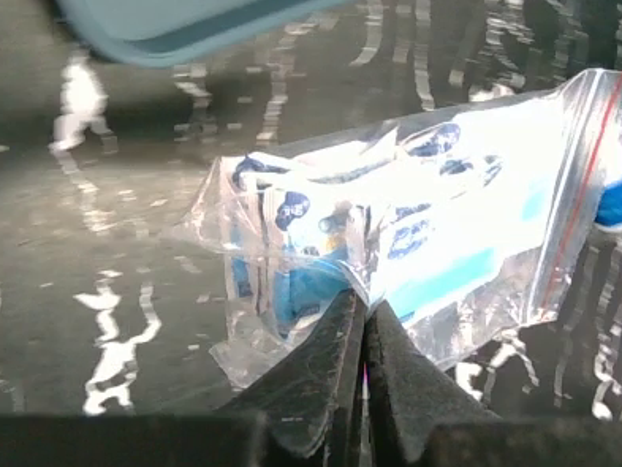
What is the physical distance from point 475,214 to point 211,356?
14.2 cm

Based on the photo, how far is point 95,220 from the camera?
0.221 m

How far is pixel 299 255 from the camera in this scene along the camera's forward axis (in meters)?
0.148

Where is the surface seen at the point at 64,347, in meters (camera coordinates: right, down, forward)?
(-0.088, 0.041, 0.231)

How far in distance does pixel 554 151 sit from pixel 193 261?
0.460ft

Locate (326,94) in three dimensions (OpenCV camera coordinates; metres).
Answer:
(0.007, -0.055, 0.246)

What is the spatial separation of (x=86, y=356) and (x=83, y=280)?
0.031 metres

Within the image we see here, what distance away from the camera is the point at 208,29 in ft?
0.652

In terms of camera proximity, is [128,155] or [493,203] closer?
[493,203]

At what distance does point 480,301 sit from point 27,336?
0.155 m

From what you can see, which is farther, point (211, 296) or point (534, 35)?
point (534, 35)

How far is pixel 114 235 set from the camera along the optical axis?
0.226m

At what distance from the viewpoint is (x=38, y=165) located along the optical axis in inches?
8.12

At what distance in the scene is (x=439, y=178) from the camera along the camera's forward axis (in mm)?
155

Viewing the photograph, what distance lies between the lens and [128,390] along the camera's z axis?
25.0 cm

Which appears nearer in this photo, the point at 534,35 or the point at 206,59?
the point at 206,59

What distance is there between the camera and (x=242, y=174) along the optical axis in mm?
146

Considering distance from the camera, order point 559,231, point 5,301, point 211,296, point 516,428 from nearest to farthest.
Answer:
point 516,428, point 559,231, point 5,301, point 211,296

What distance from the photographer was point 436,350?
6.70 inches

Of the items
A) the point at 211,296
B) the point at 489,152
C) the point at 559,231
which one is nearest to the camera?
the point at 489,152

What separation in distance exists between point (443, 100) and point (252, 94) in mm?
92

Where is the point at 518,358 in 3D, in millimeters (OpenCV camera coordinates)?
(126, 76, 369)

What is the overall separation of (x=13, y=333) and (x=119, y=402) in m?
0.050
